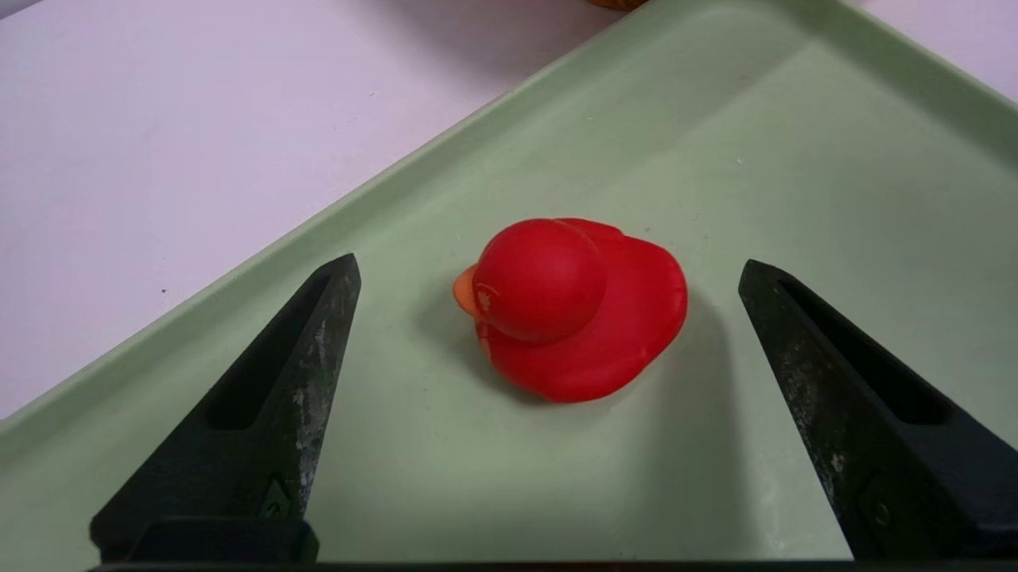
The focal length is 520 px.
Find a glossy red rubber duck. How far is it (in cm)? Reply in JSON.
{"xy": [580, 310], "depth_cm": 10.6}
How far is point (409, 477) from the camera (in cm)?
12.6
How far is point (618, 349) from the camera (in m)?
0.12
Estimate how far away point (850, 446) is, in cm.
8.3
